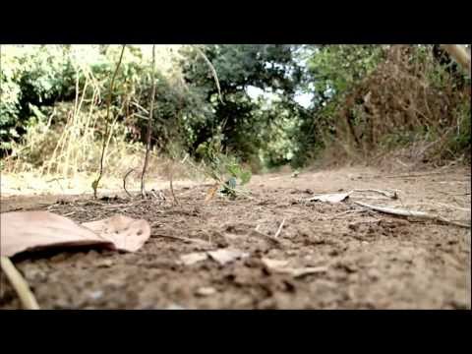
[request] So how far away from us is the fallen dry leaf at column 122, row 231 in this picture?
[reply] 370 mm
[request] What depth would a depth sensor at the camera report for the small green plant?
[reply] 608 mm
